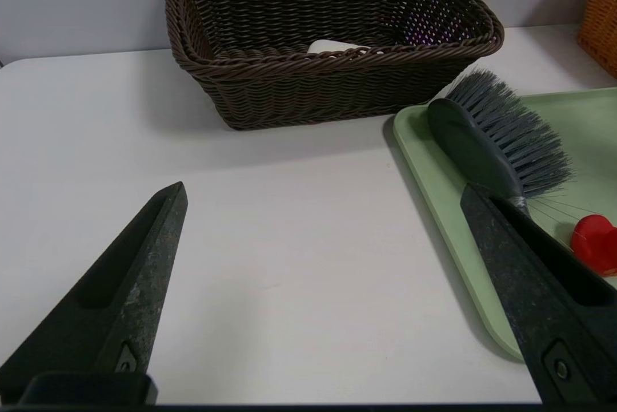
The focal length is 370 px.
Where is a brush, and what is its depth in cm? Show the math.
Location: (501, 143)
Endpoints: (452, 88), (544, 193)
Size in the image = sqrt((544 - 452)^2 + (193 - 88)^2) = 140 px
Actual size: about 13.0 cm
Depth = focal length * actual size / size in the image = 370 * 13.0 / 140 = 34.4 cm
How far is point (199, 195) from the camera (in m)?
0.332
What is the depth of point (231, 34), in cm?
43.5
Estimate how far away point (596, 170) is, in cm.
36.0
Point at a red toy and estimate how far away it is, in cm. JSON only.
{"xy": [610, 248], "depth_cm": 28.0}
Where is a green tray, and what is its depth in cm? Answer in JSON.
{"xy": [605, 121], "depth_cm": 40.2}
